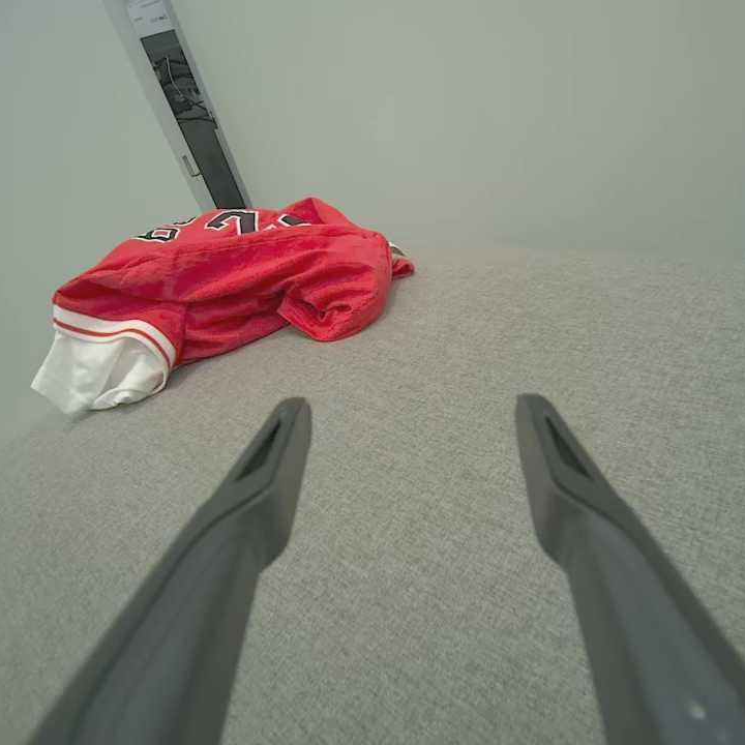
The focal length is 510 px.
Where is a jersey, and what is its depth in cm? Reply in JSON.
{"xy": [219, 285], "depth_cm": 38.7}
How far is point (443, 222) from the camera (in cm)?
85.9
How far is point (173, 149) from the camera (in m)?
0.839
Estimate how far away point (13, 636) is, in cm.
25.5
